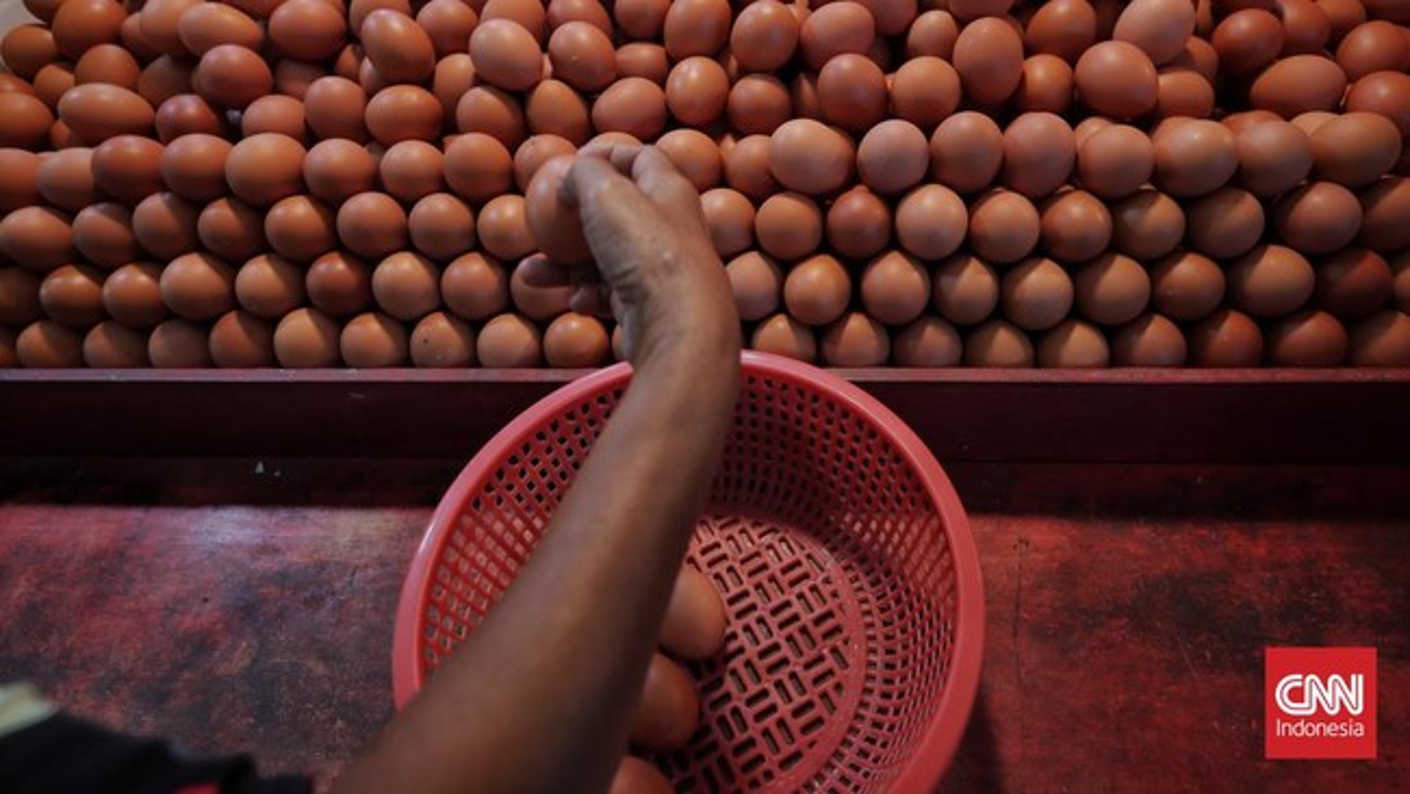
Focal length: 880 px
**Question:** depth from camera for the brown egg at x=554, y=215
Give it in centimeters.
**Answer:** roughly 40.2 cm

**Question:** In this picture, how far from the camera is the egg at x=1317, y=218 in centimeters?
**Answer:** roughly 59.1 cm

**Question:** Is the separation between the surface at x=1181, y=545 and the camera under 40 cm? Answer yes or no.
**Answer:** no

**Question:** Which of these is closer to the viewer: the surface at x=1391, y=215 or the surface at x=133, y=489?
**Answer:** the surface at x=1391, y=215

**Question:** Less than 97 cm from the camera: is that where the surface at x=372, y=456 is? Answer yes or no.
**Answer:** yes

